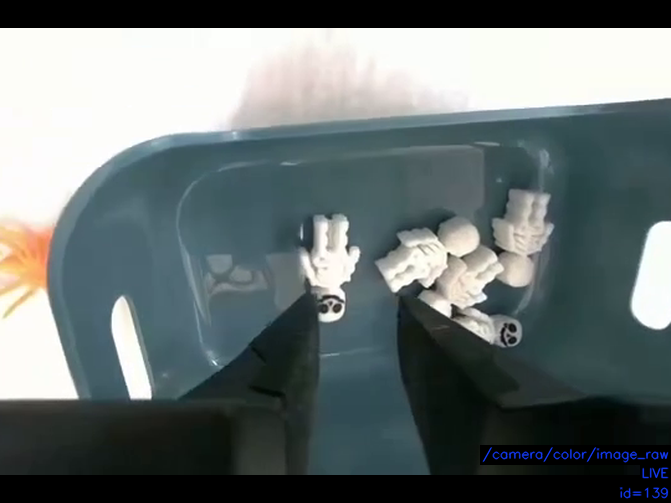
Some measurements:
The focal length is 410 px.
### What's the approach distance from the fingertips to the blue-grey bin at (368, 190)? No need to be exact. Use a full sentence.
Measured along the approach axis, the fingertips are short of the blue-grey bin at (368, 190) by 4 centimeters.

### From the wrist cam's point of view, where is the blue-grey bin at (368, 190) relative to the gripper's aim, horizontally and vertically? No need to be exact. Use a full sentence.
The planar move that aligns the end effector with the blue-grey bin at (368, 190) is 0 centimeters right and 3 centimeters up.

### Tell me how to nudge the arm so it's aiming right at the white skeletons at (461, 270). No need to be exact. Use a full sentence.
Pointing the fingers straight at the white skeletons at (461, 270) calls for a shift of 3 centimeters right and 0 centimeters up.

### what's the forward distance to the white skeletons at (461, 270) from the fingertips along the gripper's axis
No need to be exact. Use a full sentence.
The along-axis distance from the fingertips to the white skeletons at (461, 270) works out to 3 centimeters.

